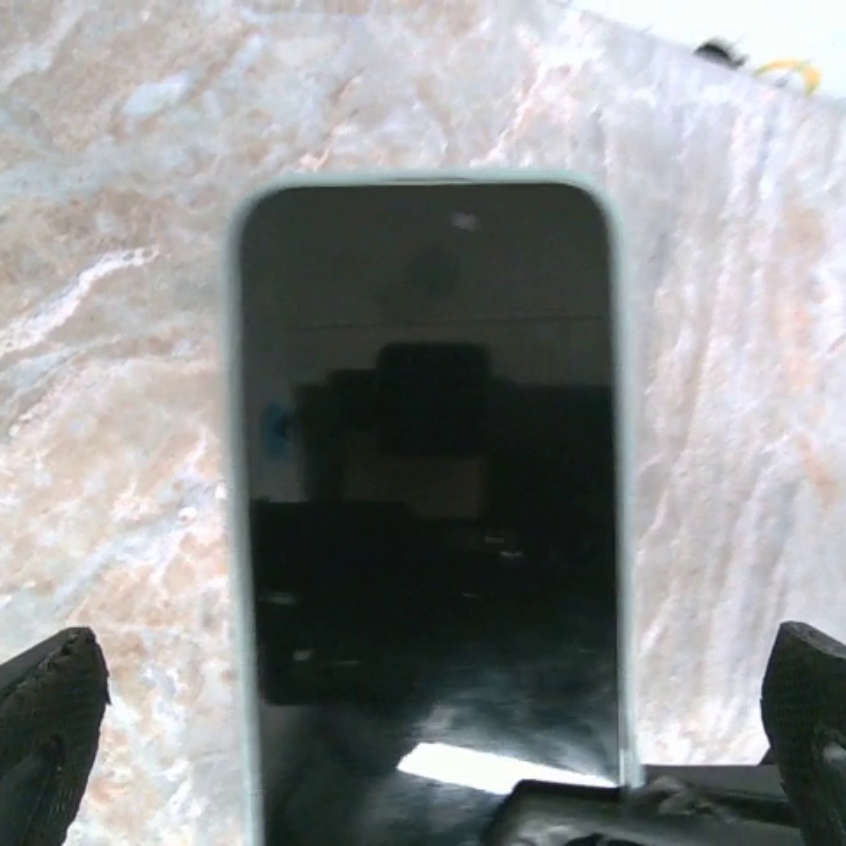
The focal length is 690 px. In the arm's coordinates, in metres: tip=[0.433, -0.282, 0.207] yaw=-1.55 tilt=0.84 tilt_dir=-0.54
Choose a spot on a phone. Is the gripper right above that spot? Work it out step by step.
Phone: pixel (427, 512)
Spot straight below the gripper: (332, 641)
Offset right in the image ≈ 0.013 m
Offset up in the image ≈ 0.023 m
Image right, in the arm's axes = (cos(yaw), sin(yaw)) = (cos(-1.55), sin(-1.55)) = (0.021, -1.000)
Image up, in the arm's axes = (-sin(yaw), cos(yaw)) = (1.000, 0.021)
Move = offset right × image right + offset up × image up = 0.013 × (0.021, -1.000) + 0.023 × (1.000, 0.021) = (0.023, -0.013) m
Target = tip + move = (0.433, -0.282) + (0.023, -0.013) = (0.456, -0.295) m
Length of the move = √(0.023² + (-0.013)²) = 0.026 m
Lined up (within 0.02 m)? 0.026 ≥ 0.02, so no
